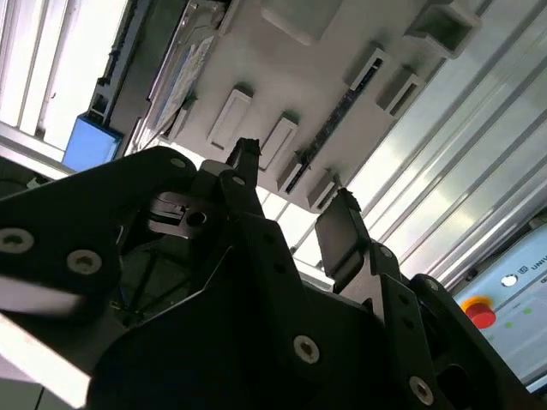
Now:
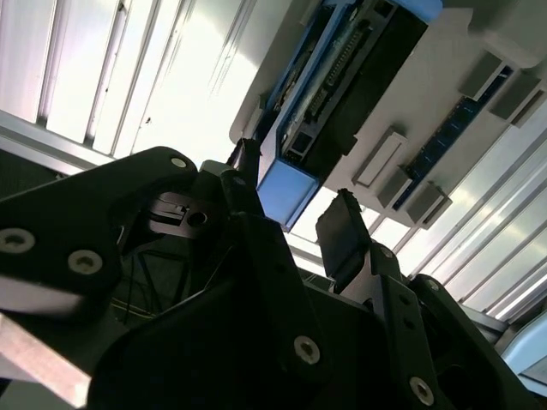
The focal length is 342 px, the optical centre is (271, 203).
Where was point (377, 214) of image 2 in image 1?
[281, 199]
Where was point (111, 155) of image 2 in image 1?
[18, 128]
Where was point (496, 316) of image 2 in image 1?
hidden
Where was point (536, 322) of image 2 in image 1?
hidden
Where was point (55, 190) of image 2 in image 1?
on the gripper
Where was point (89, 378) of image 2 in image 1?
on the gripper
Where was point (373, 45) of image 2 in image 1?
[146, 14]
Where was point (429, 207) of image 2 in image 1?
[322, 192]
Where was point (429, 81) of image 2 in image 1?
[315, 71]
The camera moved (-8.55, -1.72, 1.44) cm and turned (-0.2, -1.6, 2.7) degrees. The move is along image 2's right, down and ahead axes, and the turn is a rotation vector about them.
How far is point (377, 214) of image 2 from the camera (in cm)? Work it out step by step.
Match in image 1: (281, 199)
Lens distortion: small
Without the rotation = (281, 199) rotated by (0.2, 1.6, -2.7) degrees = (290, 197)
Shift in x = 290 - 377 = -87 px
Pixels from centre = 290 - 271 = 19 px
Depth = (focal length * move right - pixels from centre * move ahead) / shift = (342 * (-8.55) - 19 * 1.44) / (-87) = (-2924.1 - 27.36) / (-87) = -2951.46 / (-87) = 33.9 cm
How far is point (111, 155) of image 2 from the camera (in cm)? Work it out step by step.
Match in image 1: (18, 128)
Lens distortion: small
Without the rotation = (18, 128) rotated by (0.2, 1.6, -2.7) degrees = (29, 140)
Shift in x = 29 - 111 = -82 px
Pixels from centre = 29 - 271 = -242 px
Depth = (focal length * move right - pixels from centre * move ahead) / shift = (342 * (-8.55) - (-242) * 1.44) / (-82) = (-2924.1 - (-348.48)) / (-82) = -2575.62 / (-82) = 31.4 cm
